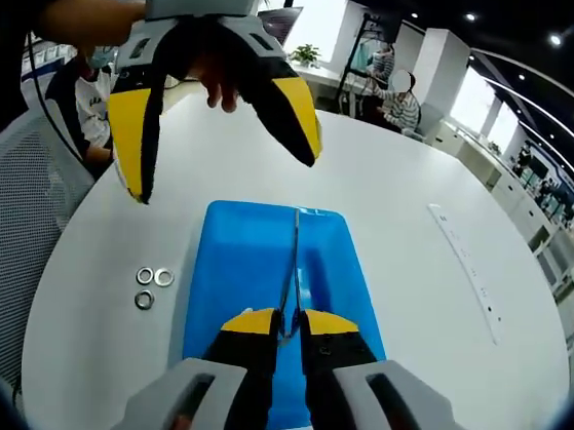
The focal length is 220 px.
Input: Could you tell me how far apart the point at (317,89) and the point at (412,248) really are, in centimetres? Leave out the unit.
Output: 268.5
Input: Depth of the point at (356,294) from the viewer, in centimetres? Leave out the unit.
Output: 15.1
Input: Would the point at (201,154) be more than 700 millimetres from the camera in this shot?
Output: No
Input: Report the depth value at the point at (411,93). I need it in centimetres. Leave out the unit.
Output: 159.5
